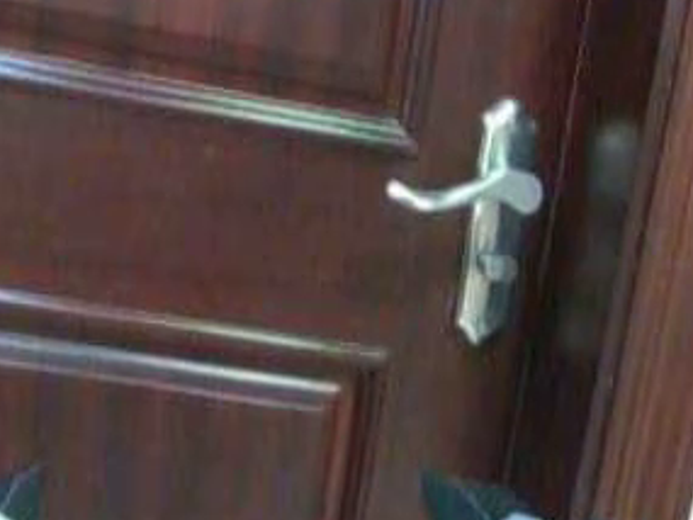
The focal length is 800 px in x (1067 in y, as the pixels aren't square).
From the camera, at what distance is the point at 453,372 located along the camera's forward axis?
2.350 feet

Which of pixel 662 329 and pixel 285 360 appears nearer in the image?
pixel 662 329

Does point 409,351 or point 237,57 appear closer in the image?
point 237,57

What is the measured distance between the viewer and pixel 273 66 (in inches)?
24.77

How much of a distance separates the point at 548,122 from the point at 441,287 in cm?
13.2

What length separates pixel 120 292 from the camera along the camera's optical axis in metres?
0.634

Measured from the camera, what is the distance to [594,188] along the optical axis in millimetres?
656

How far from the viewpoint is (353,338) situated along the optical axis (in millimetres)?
689

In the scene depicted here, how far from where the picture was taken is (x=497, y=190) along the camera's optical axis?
64.9 cm

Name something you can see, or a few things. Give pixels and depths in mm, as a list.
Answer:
- dark wooden door (137, 69): 604 mm

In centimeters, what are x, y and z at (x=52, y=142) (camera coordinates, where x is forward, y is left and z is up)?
(59.7, 23.1, 6.9)

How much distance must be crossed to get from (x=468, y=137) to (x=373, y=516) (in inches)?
10.28

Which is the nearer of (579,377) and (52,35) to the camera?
(52,35)

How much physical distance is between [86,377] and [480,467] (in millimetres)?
346

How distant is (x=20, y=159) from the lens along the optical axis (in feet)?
1.950

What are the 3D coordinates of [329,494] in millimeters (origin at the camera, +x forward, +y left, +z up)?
(713, 18, -154)

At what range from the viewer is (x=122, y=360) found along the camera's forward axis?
646mm

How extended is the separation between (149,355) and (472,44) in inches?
12.74
